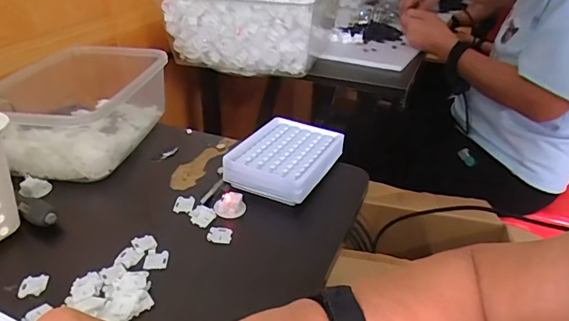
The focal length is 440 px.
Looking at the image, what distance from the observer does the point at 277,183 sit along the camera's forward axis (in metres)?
0.46

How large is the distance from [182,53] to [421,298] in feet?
2.15

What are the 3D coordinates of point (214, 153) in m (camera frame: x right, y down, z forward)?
(-0.091, -0.010, 0.563)

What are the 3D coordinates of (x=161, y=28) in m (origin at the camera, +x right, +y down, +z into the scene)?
(-0.222, -0.237, 0.785)

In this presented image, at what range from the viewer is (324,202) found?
0.50 metres

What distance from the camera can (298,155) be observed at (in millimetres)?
504

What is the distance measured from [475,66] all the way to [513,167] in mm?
216

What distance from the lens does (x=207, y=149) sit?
1.865ft

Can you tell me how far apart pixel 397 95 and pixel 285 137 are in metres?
0.37

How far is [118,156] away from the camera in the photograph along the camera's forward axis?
521 millimetres

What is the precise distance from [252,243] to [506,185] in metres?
0.67

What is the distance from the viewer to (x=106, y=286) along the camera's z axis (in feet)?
1.21

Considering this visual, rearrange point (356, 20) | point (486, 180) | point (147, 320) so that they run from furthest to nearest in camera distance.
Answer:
point (356, 20) > point (486, 180) > point (147, 320)

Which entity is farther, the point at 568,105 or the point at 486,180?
the point at 486,180

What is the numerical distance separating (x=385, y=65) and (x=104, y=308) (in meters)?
0.70

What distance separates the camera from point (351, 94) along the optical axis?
854mm

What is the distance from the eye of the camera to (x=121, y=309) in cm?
34.3

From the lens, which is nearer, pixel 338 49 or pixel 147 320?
pixel 147 320

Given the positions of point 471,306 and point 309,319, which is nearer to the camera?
point 309,319

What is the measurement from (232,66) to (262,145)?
12.39 inches

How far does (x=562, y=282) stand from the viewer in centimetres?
25.2

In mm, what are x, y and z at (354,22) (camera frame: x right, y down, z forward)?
(178, -348, 1102)

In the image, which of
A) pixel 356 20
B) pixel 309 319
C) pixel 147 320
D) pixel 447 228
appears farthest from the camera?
pixel 356 20
